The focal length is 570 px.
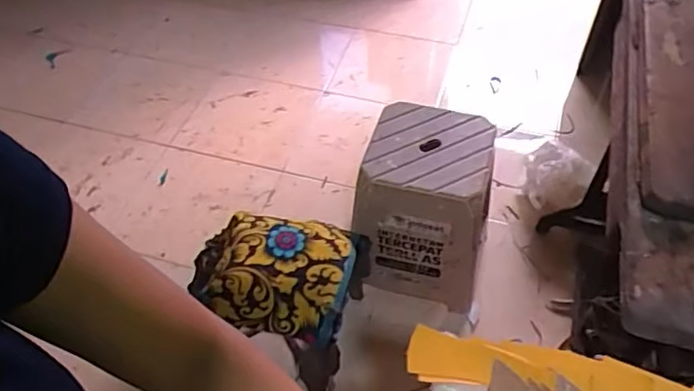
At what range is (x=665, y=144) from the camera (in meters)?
0.797

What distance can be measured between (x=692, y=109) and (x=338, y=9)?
2142 millimetres

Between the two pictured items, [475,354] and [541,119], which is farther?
[541,119]

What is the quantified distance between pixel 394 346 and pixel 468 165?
1.713 ft

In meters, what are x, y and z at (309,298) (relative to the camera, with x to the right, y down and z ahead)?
(-0.073, 0.200, 1.117)

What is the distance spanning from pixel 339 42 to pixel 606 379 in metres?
2.033

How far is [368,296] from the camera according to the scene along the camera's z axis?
1.551m

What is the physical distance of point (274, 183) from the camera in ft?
6.045

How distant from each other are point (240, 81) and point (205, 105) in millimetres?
188

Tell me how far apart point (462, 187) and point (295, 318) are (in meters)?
0.451

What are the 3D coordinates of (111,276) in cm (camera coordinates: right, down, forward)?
(-14.0, 4.8, 34.1)

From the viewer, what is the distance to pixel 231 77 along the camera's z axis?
221.2 centimetres

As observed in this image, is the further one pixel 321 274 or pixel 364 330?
pixel 364 330

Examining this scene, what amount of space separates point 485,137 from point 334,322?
561mm

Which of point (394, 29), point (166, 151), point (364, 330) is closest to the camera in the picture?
point (364, 330)

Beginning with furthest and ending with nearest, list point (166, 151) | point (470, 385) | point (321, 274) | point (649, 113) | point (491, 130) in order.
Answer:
point (166, 151), point (491, 130), point (321, 274), point (649, 113), point (470, 385)

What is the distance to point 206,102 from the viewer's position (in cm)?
212.5

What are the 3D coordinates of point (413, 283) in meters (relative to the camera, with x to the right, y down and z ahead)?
(0.170, 0.225, 1.463)

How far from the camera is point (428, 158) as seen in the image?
1.298 m

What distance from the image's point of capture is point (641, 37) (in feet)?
3.132

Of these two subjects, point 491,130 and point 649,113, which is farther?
point 491,130

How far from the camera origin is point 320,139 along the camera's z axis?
1.970 m

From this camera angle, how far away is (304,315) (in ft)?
3.650
